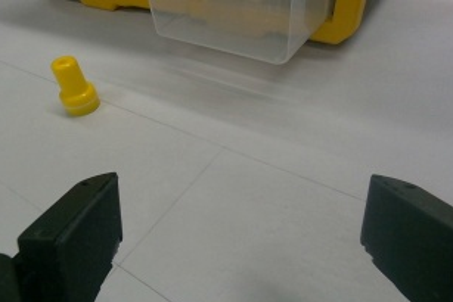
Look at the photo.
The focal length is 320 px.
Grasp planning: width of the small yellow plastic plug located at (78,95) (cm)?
Something like 2 cm.
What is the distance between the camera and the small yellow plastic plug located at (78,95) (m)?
Around 0.23 m.
